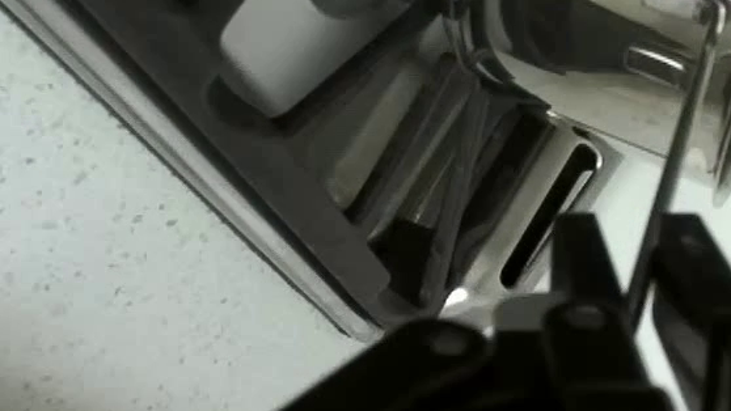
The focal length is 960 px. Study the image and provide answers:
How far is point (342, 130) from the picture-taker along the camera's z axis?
326 millimetres

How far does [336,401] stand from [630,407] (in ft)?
0.107

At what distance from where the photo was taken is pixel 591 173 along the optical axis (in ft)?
1.655

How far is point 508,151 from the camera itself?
1.543 ft

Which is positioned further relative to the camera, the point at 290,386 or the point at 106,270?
the point at 290,386

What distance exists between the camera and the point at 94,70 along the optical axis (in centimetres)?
25.6

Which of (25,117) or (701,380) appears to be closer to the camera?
(701,380)

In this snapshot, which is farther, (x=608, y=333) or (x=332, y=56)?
(x=332, y=56)

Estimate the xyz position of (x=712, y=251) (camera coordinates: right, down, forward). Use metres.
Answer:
(0.054, 0.007, 0.147)

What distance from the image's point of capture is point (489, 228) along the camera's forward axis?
47.3 centimetres

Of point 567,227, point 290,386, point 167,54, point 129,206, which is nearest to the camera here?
point 567,227

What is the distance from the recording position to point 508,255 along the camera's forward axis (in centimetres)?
49.4

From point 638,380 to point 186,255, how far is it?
256 millimetres

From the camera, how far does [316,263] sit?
35.1cm

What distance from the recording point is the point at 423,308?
0.432m

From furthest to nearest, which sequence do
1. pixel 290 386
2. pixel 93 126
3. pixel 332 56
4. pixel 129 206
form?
pixel 290 386 > pixel 332 56 > pixel 129 206 > pixel 93 126

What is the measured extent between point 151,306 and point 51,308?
0.151 feet

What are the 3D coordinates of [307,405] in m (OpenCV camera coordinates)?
(-0.006, 0.022, 0.109)

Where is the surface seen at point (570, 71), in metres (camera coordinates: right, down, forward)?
(0.066, -0.043, 0.302)

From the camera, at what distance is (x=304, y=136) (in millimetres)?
296

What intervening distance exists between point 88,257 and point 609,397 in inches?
9.12

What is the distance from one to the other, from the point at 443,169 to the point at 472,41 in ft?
0.365
